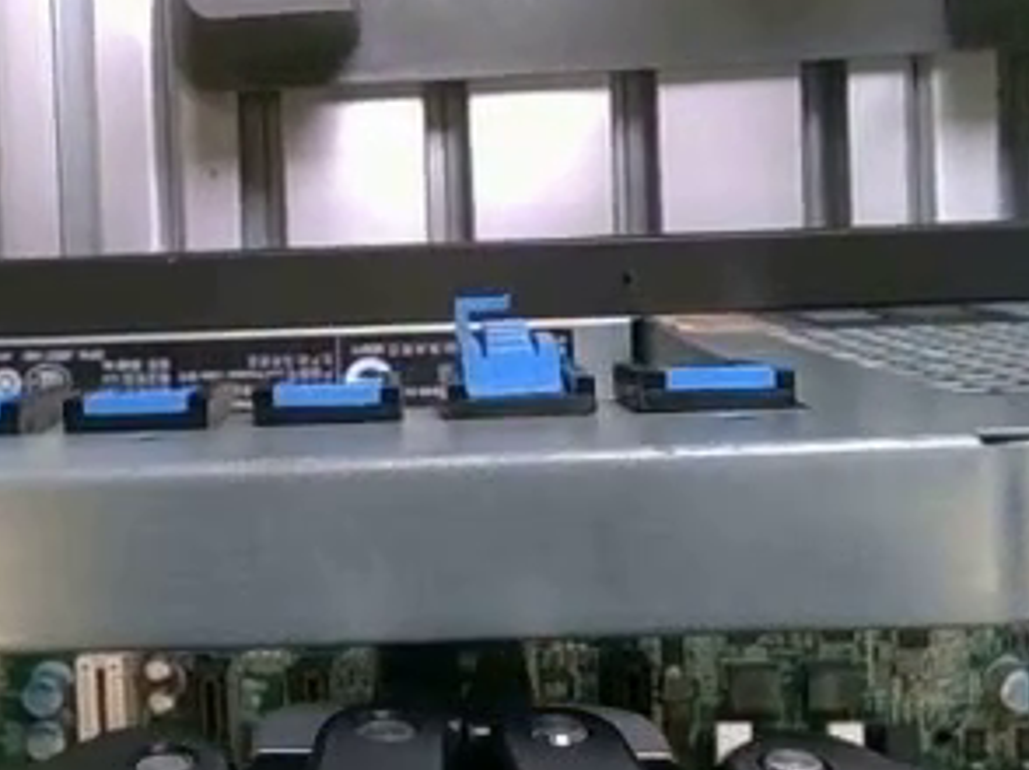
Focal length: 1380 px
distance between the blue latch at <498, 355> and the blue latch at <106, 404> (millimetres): 43
